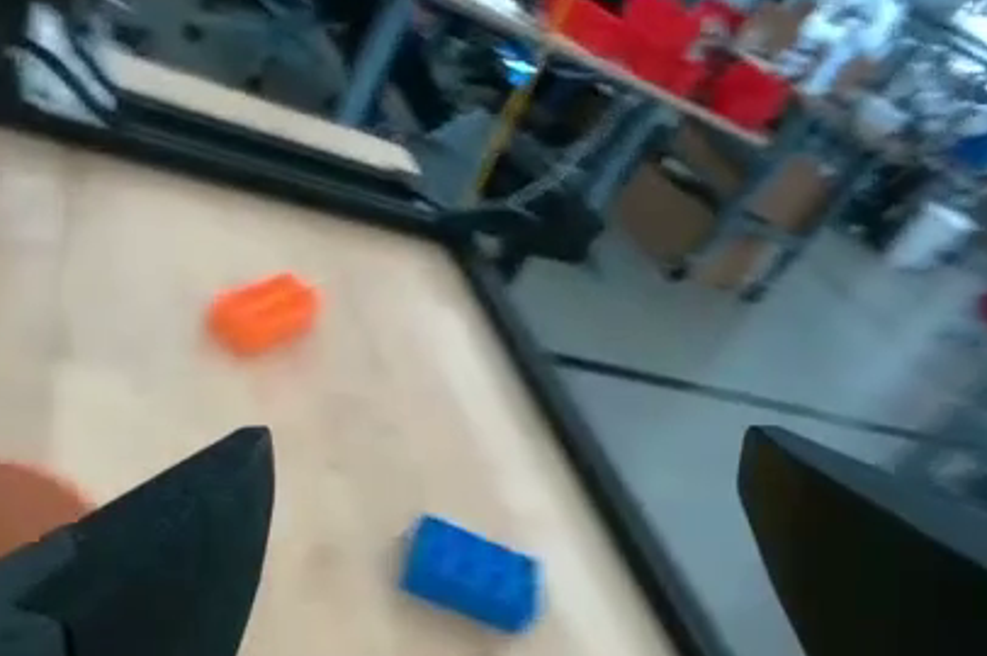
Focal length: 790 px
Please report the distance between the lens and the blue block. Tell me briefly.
Estimated at 351 mm.
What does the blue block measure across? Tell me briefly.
The blue block: about 33 mm.
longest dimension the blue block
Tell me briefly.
64 mm.
